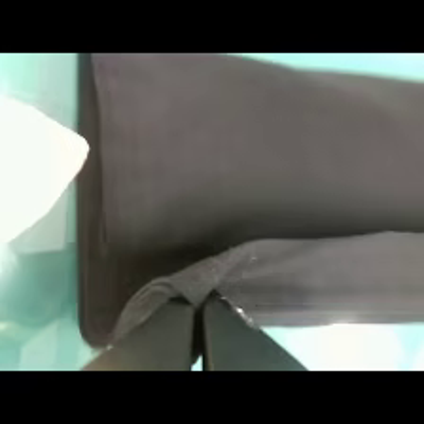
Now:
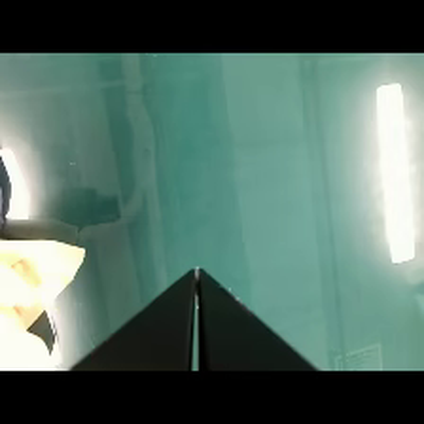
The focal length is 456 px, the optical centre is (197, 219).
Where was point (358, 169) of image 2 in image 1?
out of view
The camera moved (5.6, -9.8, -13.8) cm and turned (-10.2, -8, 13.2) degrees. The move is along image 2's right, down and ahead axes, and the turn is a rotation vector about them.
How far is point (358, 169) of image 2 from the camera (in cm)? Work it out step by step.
Match in image 1: out of view, so can't triangulate
Depth by eye ≈ 44.9 cm
